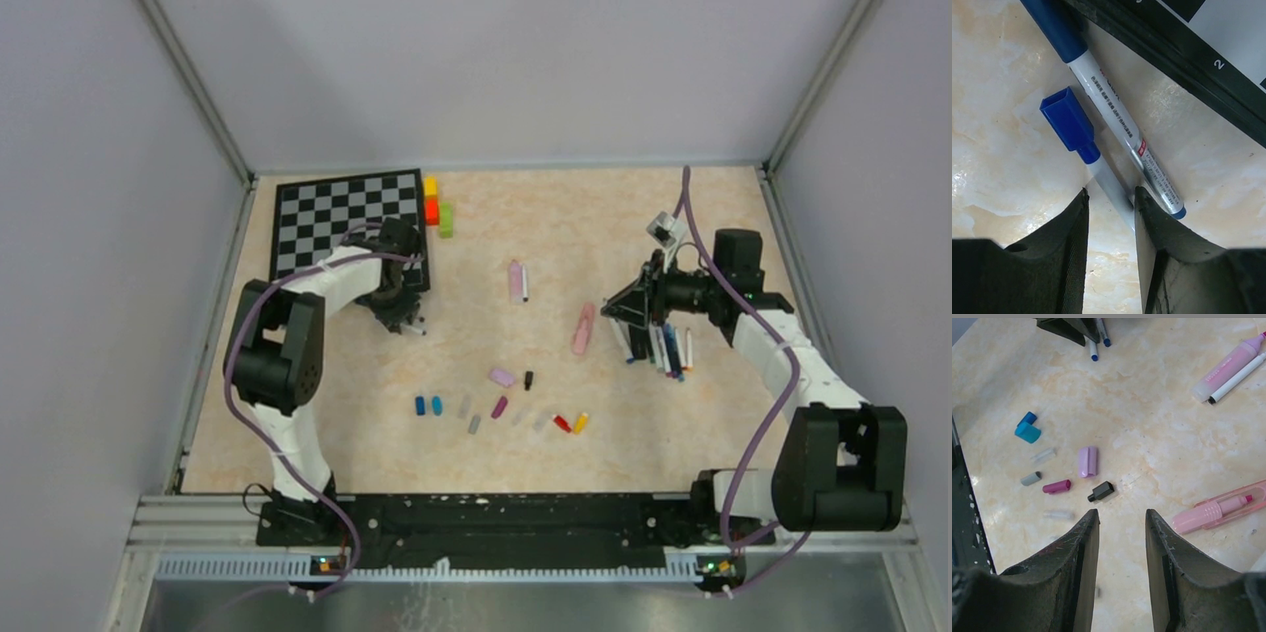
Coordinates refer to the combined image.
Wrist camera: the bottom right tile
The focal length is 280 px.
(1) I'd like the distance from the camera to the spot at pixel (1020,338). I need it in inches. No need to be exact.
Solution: 22
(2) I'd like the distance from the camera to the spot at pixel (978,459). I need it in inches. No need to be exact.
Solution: 20
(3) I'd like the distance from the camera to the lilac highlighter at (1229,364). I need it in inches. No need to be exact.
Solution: 12
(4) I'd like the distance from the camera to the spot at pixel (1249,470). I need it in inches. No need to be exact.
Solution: 11
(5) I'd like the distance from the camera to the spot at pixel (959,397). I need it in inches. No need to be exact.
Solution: 24
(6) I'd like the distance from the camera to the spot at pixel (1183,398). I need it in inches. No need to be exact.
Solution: 13
